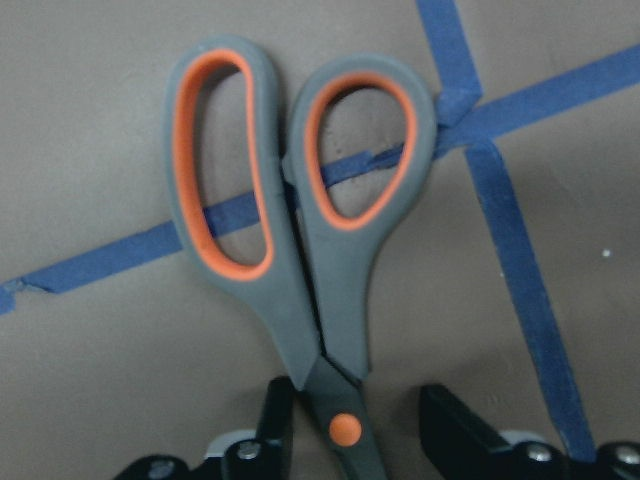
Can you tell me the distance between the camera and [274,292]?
0.140m

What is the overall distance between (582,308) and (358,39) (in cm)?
10.2

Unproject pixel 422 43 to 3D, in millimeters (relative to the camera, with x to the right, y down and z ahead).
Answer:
(28, -55, 130)

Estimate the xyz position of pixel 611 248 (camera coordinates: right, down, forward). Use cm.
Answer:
(8.2, 0.3, 13.3)

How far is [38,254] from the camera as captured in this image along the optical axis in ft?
0.502

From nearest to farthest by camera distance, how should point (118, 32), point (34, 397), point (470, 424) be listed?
point (470, 424)
point (118, 32)
point (34, 397)

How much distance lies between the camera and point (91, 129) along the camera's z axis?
145mm

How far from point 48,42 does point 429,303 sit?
142 millimetres

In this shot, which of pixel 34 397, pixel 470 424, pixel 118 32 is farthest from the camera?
pixel 34 397

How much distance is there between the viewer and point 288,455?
0.109 meters

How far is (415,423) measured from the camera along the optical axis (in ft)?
0.482

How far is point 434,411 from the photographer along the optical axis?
0.429 ft

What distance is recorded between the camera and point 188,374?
15.3 cm

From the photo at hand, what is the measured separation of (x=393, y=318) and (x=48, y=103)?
0.128 m

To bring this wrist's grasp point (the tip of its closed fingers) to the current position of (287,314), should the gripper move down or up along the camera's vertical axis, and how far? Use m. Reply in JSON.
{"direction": "up", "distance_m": 0.035}

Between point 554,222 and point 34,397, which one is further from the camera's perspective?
point 34,397

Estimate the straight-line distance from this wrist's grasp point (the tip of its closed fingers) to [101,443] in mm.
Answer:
91

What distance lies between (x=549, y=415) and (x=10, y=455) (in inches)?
7.31

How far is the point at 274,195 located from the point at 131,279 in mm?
57

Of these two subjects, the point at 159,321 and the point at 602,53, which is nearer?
the point at 602,53

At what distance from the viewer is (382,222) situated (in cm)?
13.5

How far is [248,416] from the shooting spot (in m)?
0.153

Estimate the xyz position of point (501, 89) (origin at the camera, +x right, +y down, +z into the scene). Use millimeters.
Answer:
(50, -42, 130)

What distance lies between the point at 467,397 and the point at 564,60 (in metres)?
0.102

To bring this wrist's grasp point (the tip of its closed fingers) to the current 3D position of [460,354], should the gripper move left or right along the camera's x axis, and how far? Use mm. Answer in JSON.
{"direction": "right", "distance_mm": 30}

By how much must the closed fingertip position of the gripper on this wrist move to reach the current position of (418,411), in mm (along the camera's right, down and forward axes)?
(18, -4, -15)
